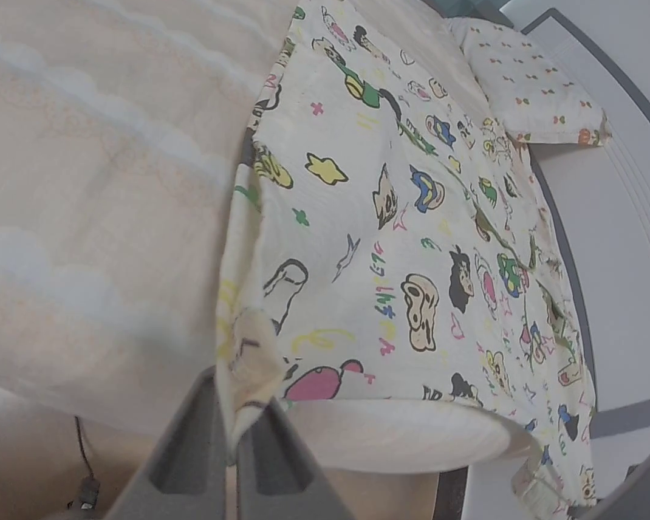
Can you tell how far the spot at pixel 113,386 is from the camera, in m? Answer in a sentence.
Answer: The spot at pixel 113,386 appears at a camera distance of 0.104 m.
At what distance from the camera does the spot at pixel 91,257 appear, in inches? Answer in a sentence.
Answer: The depth of the spot at pixel 91,257 is 3.6 in.
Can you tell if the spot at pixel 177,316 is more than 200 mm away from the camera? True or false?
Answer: False.
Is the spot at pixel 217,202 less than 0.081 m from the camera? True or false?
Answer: False.
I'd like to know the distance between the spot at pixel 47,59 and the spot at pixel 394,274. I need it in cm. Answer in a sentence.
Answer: The distance separating the spot at pixel 47,59 and the spot at pixel 394,274 is roughly 21.4 cm.
